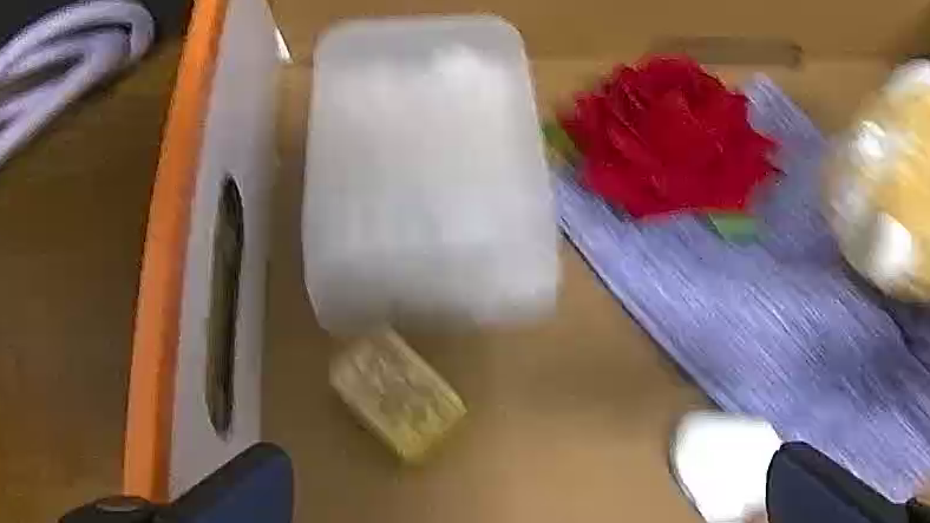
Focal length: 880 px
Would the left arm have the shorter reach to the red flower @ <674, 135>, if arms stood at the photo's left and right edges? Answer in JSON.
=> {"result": "no"}
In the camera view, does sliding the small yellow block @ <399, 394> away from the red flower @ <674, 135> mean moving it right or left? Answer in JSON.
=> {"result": "left"}
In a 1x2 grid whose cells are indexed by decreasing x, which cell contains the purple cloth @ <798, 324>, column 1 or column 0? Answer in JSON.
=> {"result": "column 0"}
